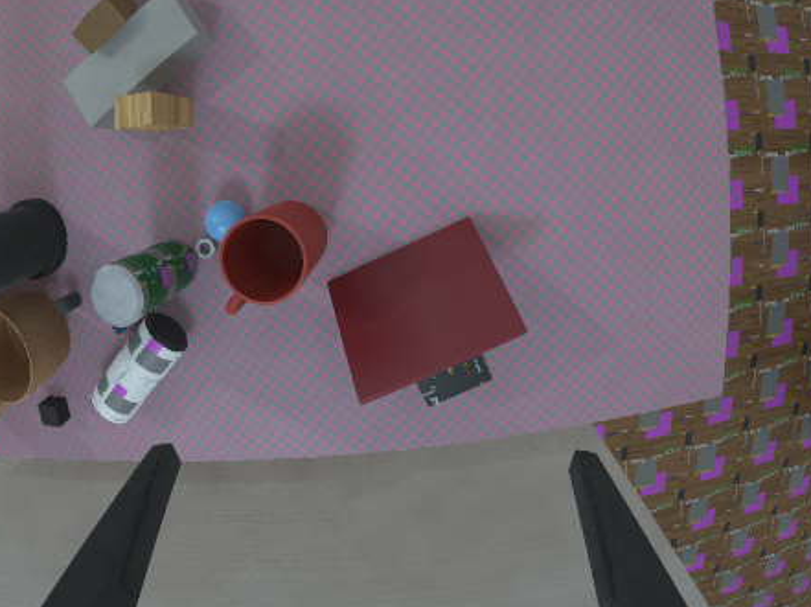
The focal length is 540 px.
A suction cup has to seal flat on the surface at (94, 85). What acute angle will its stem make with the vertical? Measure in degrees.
0°.

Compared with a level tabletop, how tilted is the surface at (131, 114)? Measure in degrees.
0°.

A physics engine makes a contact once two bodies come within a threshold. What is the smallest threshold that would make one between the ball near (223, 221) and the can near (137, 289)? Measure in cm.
3.3 centimeters.

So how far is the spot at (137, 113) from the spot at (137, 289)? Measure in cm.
14.8 centimeters.

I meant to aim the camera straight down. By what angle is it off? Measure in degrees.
16°.

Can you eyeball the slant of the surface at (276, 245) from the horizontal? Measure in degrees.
0°.

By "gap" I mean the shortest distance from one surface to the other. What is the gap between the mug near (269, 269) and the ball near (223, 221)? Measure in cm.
0.8 centimeters.

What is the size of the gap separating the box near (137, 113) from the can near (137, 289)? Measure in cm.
11.0 centimeters.

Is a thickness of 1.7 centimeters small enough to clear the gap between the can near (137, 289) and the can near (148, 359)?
Yes.

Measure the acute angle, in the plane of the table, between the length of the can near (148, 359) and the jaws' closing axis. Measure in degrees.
46°.

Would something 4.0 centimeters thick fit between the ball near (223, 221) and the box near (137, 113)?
Yes.

